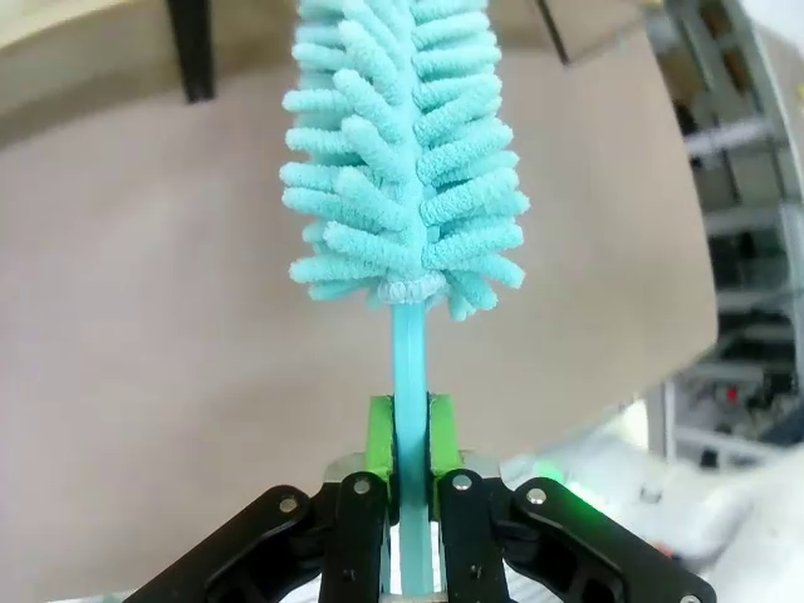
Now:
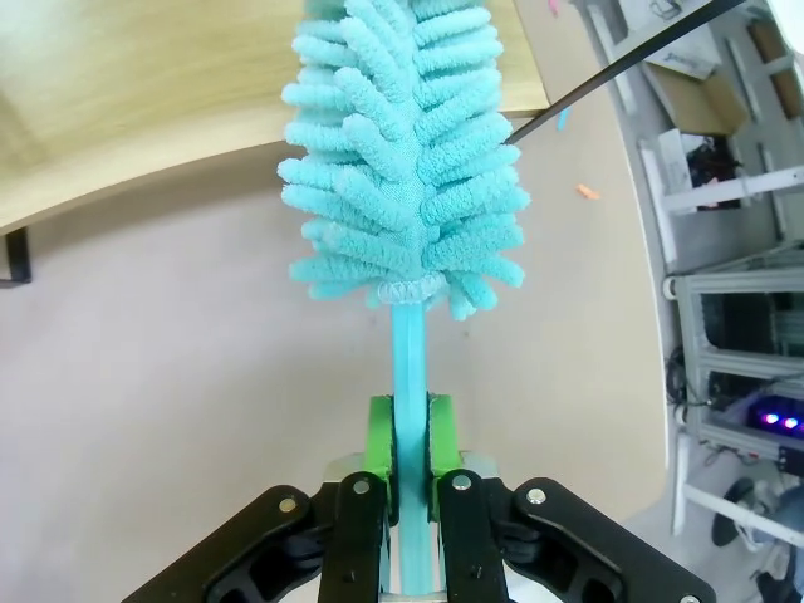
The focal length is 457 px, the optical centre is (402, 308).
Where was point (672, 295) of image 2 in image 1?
hidden
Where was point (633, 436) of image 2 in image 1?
[692, 277]
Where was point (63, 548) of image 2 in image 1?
[214, 408]
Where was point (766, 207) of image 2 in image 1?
[723, 169]
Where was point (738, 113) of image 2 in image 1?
[693, 84]
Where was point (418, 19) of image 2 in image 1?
moved
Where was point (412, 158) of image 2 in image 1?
moved
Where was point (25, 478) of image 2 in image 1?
[175, 320]
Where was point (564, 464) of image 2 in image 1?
[655, 291]
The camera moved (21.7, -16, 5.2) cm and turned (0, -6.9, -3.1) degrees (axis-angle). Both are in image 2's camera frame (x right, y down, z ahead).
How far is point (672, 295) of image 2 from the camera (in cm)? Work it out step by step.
Same point in image 1: hidden, so can't triangulate
Depth ≈ 147.7 cm
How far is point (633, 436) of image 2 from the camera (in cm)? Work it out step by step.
Same point in image 1: (692, 277)
Lens distortion: too large to triangulate
Depth ≈ 44.5 cm
